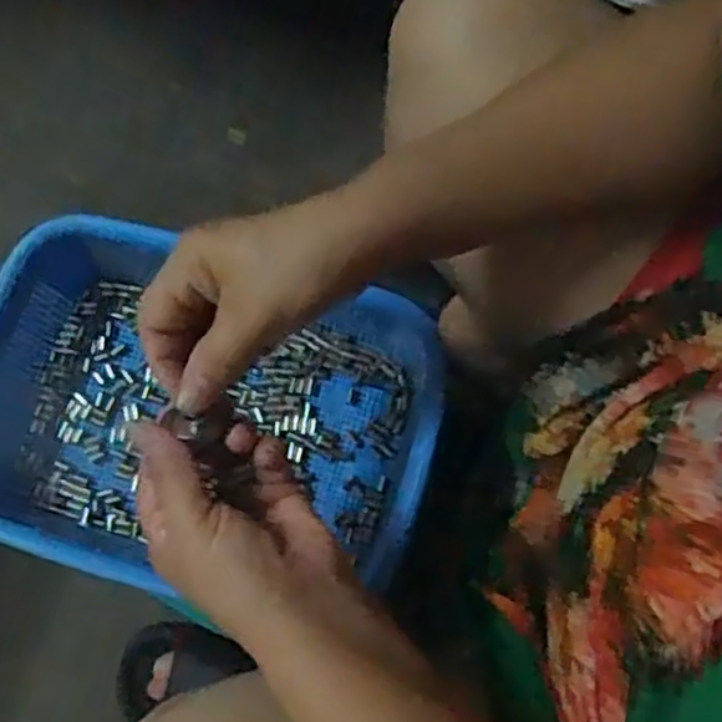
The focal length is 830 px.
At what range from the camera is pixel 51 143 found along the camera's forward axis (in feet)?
3.170

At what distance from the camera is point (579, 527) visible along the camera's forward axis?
44.2 centimetres

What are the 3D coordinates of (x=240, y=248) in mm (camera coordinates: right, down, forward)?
(-54, -50, 374)

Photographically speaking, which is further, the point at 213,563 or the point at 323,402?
the point at 323,402

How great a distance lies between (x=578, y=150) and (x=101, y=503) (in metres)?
0.372

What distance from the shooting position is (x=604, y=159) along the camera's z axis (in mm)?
410

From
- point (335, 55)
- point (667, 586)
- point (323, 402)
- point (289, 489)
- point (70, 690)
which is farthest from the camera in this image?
point (335, 55)

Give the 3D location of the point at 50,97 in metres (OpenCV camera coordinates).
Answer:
(-0.354, -0.300, 0.953)

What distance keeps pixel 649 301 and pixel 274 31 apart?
64.8cm

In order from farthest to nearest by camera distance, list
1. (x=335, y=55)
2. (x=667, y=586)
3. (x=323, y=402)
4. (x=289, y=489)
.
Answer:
(x=335, y=55)
(x=323, y=402)
(x=289, y=489)
(x=667, y=586)

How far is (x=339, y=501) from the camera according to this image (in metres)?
0.550

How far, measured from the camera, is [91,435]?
1.854 ft

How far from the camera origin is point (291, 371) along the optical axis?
1.877 ft

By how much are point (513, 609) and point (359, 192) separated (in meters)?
0.257

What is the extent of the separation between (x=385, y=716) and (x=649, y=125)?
0.970ft

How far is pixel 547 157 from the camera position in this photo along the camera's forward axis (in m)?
0.394

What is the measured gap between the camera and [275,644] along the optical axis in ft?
1.159

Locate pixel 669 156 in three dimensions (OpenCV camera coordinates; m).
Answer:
(0.152, -0.101, 0.415)

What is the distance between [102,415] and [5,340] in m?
0.084

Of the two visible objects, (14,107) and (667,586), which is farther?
(14,107)

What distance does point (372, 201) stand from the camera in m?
0.371

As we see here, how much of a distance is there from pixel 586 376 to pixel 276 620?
0.773 ft
